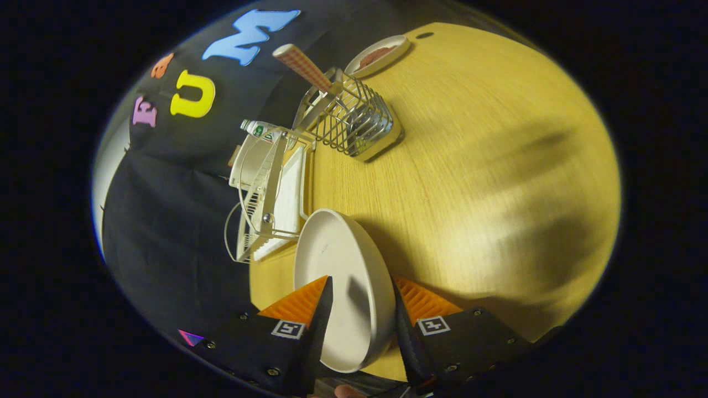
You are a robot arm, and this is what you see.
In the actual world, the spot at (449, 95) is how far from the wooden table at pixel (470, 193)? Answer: That's roughly 0.140 m.
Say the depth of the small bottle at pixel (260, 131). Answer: Somewhere near 0.440 m.
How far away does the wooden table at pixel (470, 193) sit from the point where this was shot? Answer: Estimated at 0.114 m.
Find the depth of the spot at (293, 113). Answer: About 0.649 m from the camera.
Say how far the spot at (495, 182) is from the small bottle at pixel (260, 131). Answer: They're about 0.571 m apart.
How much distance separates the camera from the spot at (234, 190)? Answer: Depth: 0.948 m.
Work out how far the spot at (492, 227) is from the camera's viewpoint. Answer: About 0.095 m from the camera.
